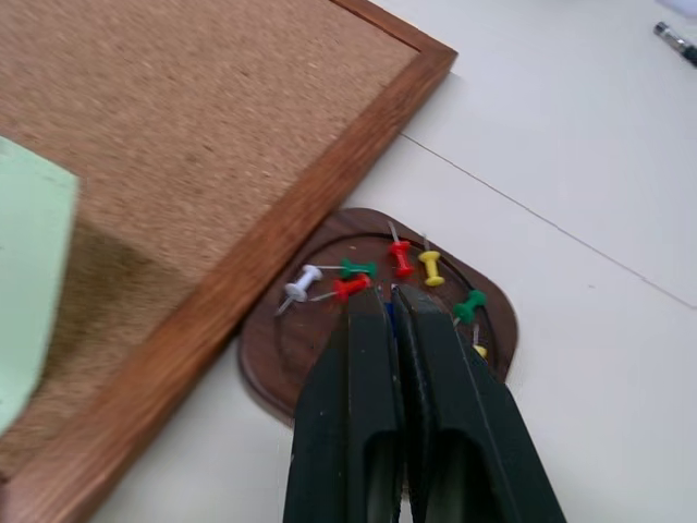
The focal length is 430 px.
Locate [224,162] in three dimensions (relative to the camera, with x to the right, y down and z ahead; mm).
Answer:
(-47, -39, 170)

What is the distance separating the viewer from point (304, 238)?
15.9 centimetres

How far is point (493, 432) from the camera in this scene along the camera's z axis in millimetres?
60

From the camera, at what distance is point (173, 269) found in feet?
0.46

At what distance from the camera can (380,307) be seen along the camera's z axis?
0.08m

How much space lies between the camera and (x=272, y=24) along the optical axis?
0.23 metres

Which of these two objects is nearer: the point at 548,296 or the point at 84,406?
the point at 84,406

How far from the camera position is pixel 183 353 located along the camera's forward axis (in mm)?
126

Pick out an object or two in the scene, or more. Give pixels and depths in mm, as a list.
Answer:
- dark red tray [273, 360]: 134 mm

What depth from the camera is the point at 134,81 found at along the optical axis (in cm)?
17.9

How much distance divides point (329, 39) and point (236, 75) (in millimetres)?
64

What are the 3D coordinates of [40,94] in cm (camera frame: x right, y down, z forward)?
(-11.6, -6.5, 16.3)

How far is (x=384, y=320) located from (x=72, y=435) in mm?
90

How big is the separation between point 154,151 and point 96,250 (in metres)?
0.05

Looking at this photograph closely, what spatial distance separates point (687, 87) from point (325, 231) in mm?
386

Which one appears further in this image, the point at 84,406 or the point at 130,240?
the point at 130,240

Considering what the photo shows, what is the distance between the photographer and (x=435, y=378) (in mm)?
65

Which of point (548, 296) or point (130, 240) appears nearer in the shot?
point (130, 240)
